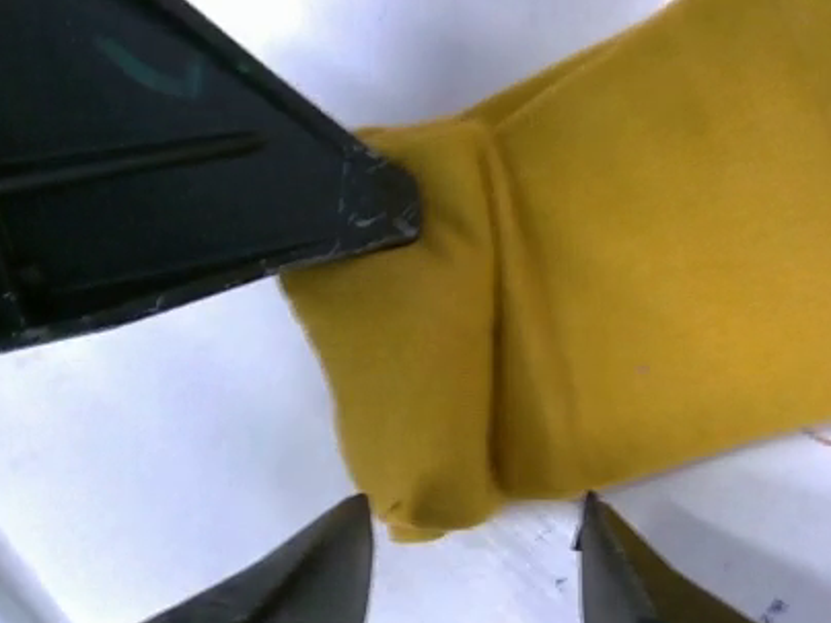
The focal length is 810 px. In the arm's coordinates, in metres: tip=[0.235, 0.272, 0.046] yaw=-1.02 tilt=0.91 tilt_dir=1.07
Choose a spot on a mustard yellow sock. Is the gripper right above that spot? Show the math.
Mustard yellow sock: at (739, 227)
Going straight down, the gripper lands at: (557, 490)
Gap right in the image ≈ 0.037 m
Gap up in the image ≈ 0.053 m
Image right, in the arm's axes = (cos(yaw), sin(yaw)) = (cos(-1.02), sin(-1.02)) = (0.523, -0.852)
Image up, in the arm's axes = (-sin(yaw), cos(yaw)) = (0.852, 0.523)
Move = gap right × image right + gap up × image up = 0.037 × (0.523, -0.852) + 0.053 × (0.852, 0.523) = (0.065, -0.004) m
Target = tip + move = (0.235, 0.272) + (0.065, -0.004) = (0.300, 0.268) m
Length of the move = √(0.065² + (-0.004)²) = 0.065 m
Lined up (within 0.02 m)? 0.065 ≥ 0.02, so no
